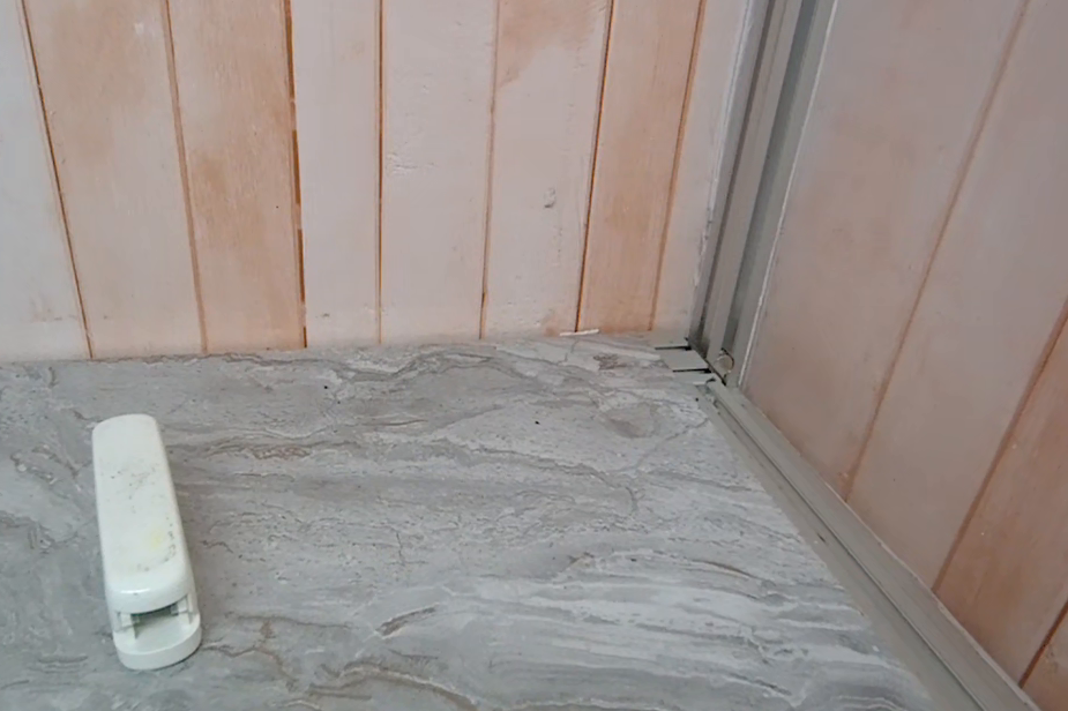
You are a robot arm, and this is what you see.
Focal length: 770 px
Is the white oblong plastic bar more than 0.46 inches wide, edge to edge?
Yes.

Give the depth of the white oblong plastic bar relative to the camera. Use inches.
11 inches.

